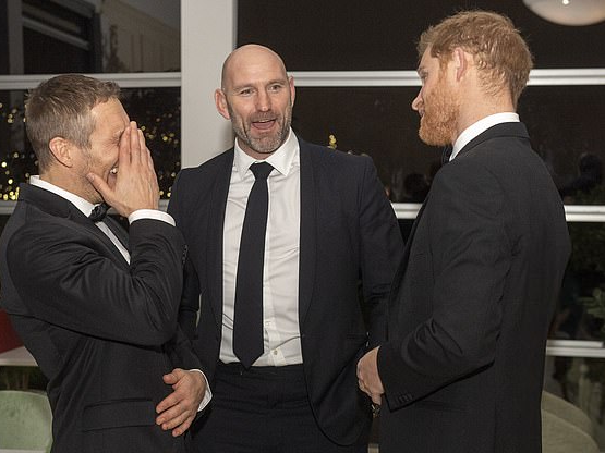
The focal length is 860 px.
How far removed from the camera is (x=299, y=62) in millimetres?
4020

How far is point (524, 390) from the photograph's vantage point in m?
1.90

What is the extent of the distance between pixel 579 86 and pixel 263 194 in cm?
193

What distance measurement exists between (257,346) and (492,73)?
103cm

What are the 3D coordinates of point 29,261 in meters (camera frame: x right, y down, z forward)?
(-0.53, 0.07, 1.67)

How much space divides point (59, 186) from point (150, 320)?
370 millimetres

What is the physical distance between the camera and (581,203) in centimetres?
381

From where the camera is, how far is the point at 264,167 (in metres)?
2.56

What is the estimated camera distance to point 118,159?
1871mm

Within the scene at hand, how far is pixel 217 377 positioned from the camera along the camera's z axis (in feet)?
8.29

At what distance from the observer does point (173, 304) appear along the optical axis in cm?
176

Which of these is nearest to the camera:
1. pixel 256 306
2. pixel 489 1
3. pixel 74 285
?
pixel 74 285

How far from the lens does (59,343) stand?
1.76 m

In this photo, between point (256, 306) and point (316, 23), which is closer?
point (256, 306)

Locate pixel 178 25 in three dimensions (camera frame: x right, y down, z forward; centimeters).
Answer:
(-60, -97, 415)

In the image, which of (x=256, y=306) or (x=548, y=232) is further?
(x=256, y=306)

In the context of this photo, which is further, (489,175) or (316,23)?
(316,23)

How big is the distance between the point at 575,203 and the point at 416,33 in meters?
1.05

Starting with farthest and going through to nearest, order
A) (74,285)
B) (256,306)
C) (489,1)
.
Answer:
(489,1) > (256,306) > (74,285)

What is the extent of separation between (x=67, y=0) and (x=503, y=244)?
3.33 m

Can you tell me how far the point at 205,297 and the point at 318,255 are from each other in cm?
36

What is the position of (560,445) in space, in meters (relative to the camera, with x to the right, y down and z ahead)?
(0.89, 0.76, 2.95)

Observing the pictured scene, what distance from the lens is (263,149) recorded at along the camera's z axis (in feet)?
8.30
